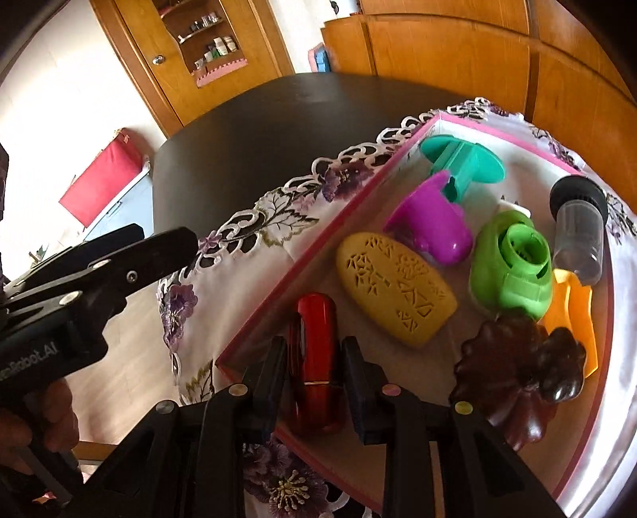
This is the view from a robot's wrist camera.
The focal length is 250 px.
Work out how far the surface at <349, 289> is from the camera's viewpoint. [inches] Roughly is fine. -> 5in
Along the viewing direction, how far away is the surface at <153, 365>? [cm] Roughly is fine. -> 80cm
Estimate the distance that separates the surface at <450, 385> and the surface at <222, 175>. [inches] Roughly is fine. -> 13in
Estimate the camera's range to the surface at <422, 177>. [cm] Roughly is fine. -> 18cm
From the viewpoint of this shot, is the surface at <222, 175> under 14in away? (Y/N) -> Y
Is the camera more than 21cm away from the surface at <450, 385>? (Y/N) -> N
